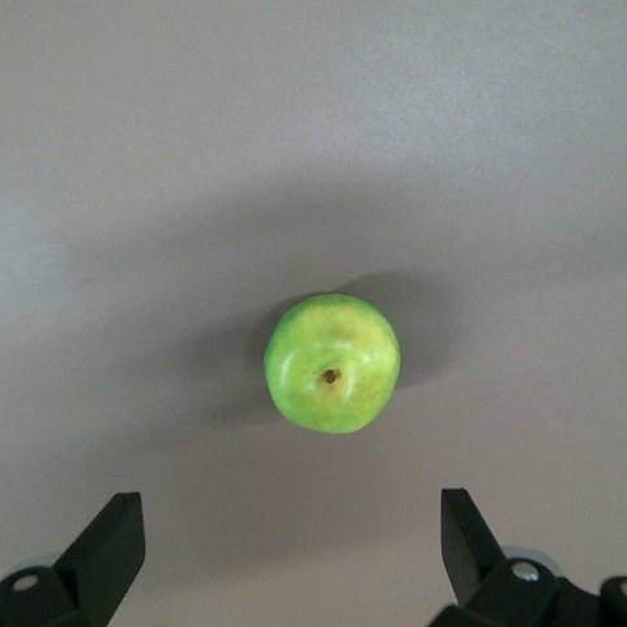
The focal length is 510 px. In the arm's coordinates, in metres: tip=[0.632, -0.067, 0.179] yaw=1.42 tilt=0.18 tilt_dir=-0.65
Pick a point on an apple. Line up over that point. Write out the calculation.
Apple: pixel (331, 361)
Where the gripper would land: (323, 362)
Gap right in the picture ~ 0.005 m
Gap up in the picture ~ 0.001 m
Picture right, in the arm's axes = (cos(yaw), sin(yaw)) = (cos(1.42), sin(1.42)) = (0.150, 0.989)
Picture up, in the arm's axes = (-sin(yaw), cos(yaw)) = (-0.989, 0.150)
Move = gap right * picture right + gap up * picture up = 0.005 * (0.150, 0.989) + 0.001 * (-0.989, 0.150) = (0.000, 0.005) m
Goal = tip + move = (0.632, -0.067) + (0.000, 0.005) = (0.632, -0.062) m
Distance to move = sqrt(0.000**2 + 0.005**2) = 0.005 m
Lined up before the move (within 0.02 m)? 0.005 < 0.02, so yes
